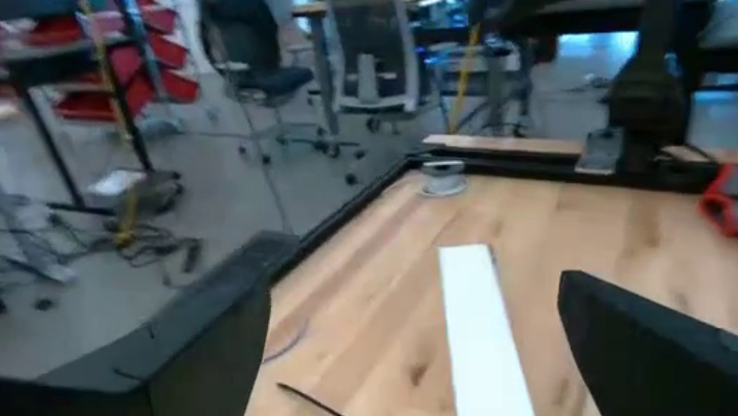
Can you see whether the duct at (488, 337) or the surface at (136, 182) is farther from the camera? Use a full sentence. Of the two, the duct at (488, 337) and the surface at (136, 182), the farther is the surface at (136, 182).
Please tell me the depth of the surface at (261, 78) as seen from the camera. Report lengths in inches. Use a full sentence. The surface at (261, 78) lies at roughly 136.0 in from the camera.
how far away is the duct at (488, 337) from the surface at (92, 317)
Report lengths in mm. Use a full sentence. Taking depth into account, the surface at (92, 317) and the duct at (488, 337) are 2206 mm apart.
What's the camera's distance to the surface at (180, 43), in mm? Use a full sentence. The camera sees the surface at (180, 43) at a depth of 4249 mm.
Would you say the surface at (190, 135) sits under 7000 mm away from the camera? yes
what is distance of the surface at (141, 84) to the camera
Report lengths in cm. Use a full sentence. The surface at (141, 84) has a depth from the camera of 407.1 cm.
